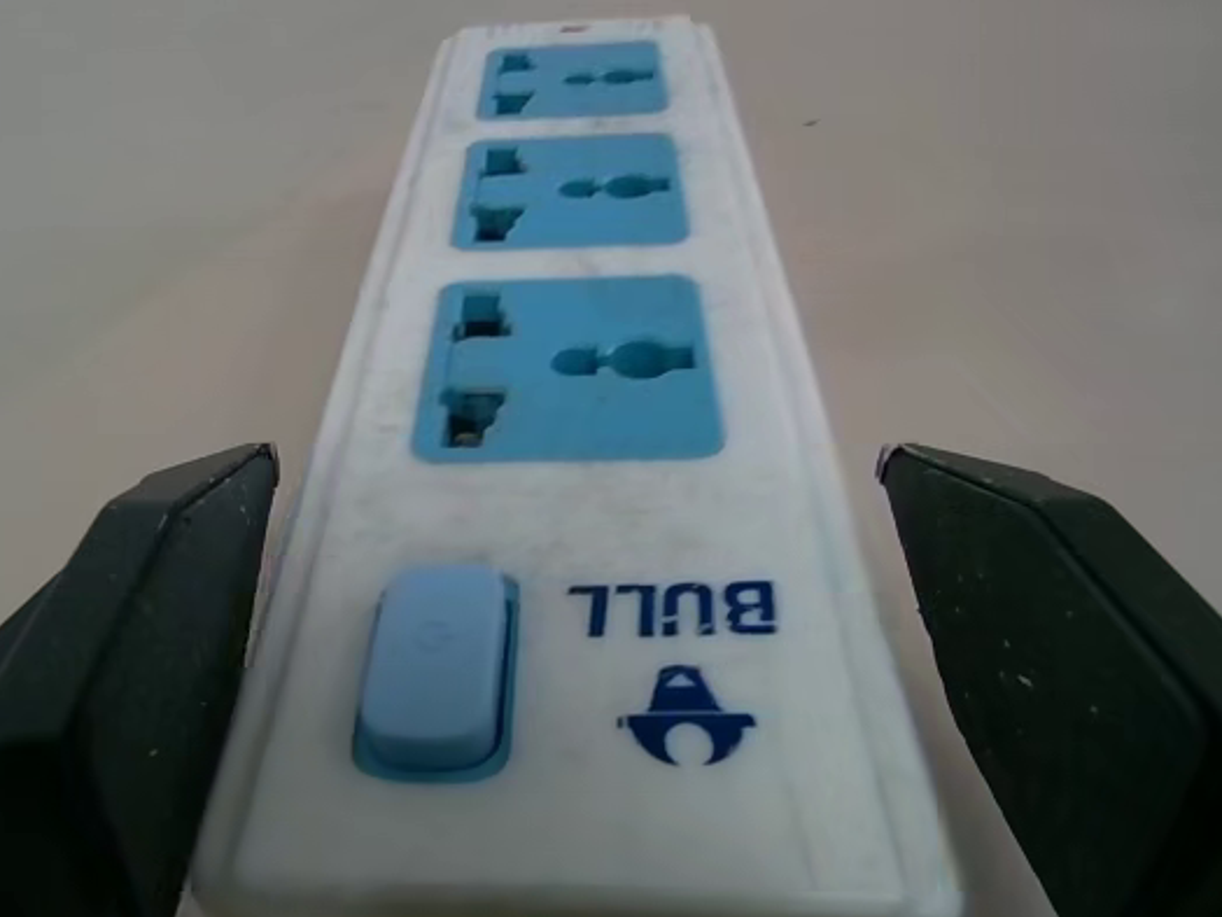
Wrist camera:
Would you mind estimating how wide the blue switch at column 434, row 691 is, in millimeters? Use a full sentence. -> In reality, the blue switch at column 434, row 691 is 11 millimeters wide.
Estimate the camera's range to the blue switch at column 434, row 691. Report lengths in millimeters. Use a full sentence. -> The blue switch at column 434, row 691 sits 71 millimeters from the camera.
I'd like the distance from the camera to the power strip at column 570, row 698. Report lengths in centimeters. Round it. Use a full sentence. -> In camera coordinates, the power strip at column 570, row 698 has a depth of 7 centimeters.
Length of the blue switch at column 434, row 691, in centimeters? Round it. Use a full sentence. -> The true length of the blue switch at column 434, row 691, not its pixel size, is 2 centimeters.
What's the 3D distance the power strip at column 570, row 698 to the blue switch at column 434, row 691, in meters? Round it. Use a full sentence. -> From the power strip at column 570, row 698 to the blue switch at column 434, row 691 it is 0.01 meters.
